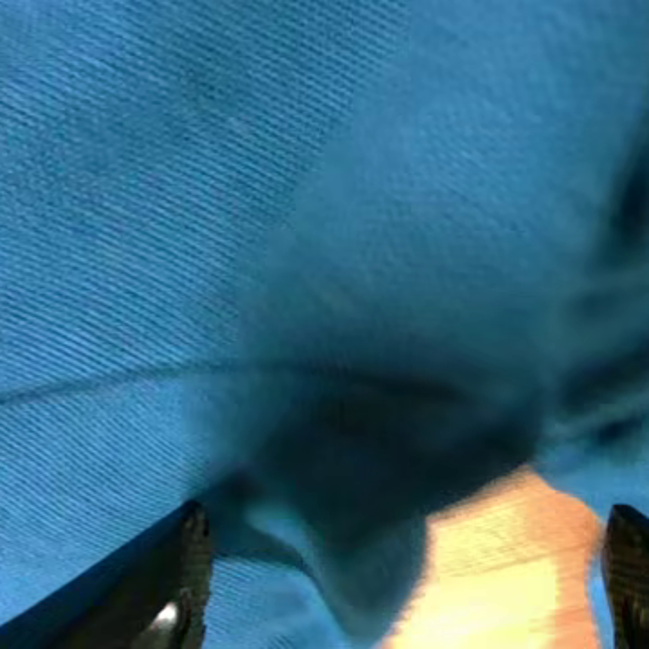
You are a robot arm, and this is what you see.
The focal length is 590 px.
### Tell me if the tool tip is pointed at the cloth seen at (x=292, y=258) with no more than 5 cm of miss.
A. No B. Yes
B. Yes

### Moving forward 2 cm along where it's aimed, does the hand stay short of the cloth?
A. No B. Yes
B. Yes

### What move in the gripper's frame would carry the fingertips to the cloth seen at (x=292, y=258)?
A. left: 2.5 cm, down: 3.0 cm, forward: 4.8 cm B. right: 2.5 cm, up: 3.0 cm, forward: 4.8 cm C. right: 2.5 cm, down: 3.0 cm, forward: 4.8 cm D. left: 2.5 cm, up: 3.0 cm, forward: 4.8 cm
D. left: 2.5 cm, up: 3.0 cm, forward: 4.8 cm

